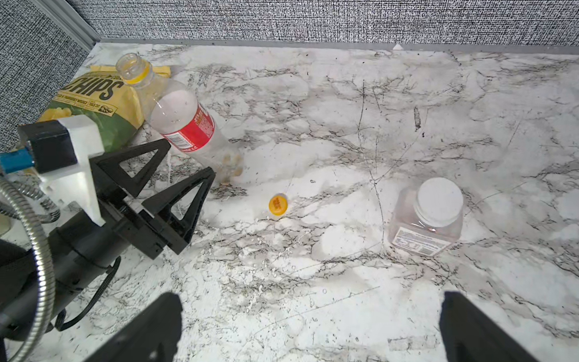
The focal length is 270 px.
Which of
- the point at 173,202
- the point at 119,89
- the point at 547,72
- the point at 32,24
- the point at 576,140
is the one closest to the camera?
the point at 173,202

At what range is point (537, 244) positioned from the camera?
33.0 centimetres

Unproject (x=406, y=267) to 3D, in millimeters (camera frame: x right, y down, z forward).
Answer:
(161, 109, 363)

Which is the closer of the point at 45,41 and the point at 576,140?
the point at 576,140

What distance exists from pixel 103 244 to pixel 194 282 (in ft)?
0.59

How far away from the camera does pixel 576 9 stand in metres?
0.38

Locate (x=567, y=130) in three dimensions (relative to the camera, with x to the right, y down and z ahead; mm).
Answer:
(425, -72, 366)

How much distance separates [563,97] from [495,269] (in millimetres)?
295

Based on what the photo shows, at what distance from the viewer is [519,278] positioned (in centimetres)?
32.4

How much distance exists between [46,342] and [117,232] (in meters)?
0.33

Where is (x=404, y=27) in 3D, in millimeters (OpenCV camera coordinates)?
(227, -284, 489)

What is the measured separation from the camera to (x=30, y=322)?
0.25 meters

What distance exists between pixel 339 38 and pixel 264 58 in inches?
6.62

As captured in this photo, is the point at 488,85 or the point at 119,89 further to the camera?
the point at 119,89

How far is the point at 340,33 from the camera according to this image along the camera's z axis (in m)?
0.54

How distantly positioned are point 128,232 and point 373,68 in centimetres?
45.7

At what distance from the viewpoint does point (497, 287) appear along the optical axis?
1.074ft

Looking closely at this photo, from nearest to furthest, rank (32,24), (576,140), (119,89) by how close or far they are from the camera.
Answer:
(576,140), (119,89), (32,24)

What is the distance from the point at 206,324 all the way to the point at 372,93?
435 mm

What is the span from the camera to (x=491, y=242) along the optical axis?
34.5cm

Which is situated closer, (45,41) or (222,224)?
(222,224)

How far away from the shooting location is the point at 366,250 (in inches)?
15.12

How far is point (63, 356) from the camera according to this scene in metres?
0.44
